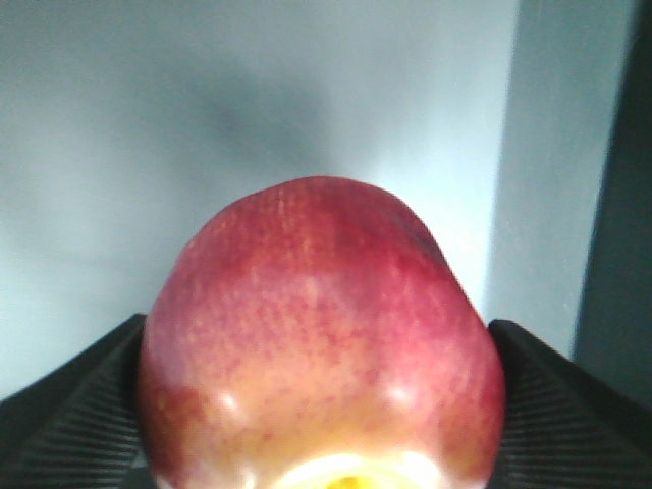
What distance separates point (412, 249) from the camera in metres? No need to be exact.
The depth is 0.10 meters.
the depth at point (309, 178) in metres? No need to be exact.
The camera is 0.12 meters from point (309, 178).
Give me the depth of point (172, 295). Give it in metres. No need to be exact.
It's roughly 0.10 meters from the lens.
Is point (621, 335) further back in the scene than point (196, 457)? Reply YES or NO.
YES
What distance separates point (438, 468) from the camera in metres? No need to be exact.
Looks like 0.08 meters.
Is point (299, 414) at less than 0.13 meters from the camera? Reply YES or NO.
YES
